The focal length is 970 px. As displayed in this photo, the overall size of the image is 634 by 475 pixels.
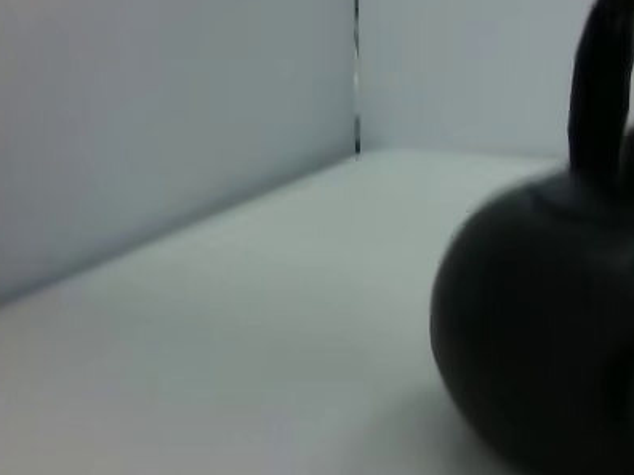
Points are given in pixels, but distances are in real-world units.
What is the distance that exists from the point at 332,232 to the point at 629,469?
0.322 meters

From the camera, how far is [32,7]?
1.586 feet

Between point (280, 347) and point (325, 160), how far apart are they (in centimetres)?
34.8

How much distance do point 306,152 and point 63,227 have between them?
0.830 ft

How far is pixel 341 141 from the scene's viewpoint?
775 mm

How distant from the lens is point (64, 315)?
0.473 metres

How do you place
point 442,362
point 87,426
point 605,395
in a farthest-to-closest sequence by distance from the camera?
point 87,426, point 442,362, point 605,395

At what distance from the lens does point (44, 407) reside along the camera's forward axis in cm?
38.1

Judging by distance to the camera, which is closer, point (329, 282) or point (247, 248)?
point (329, 282)

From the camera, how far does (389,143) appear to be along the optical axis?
792 millimetres

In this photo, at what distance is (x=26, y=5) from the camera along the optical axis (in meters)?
0.480

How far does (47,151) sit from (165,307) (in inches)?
4.23

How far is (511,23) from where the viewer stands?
2.359 feet

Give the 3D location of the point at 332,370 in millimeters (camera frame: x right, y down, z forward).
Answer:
(6, 55, 406)

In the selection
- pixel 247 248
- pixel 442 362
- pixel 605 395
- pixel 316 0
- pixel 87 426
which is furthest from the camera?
pixel 316 0

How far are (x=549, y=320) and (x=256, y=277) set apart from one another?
250mm

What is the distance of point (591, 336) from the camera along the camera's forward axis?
277mm

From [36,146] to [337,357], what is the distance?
0.655 ft

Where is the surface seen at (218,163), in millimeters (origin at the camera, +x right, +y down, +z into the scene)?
(-64, -48, 636)

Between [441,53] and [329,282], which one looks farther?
[441,53]

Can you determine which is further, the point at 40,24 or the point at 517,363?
the point at 40,24

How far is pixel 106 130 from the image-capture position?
54.1cm

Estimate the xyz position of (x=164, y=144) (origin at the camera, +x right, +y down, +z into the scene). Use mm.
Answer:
(-93, -56, 586)
